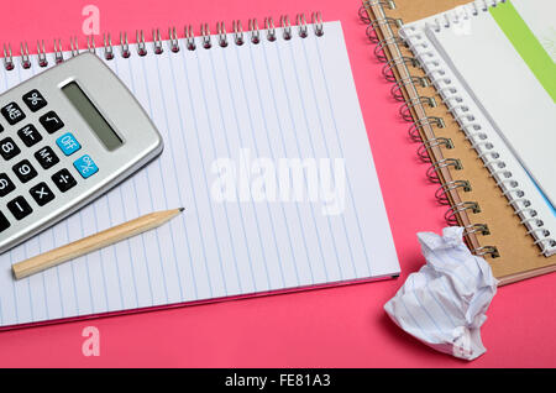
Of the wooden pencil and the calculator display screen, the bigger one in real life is the wooden pencil.
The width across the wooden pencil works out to 7 millimetres.
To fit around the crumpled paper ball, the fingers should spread 59 millimetres.
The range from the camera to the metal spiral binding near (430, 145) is 515 millimetres.
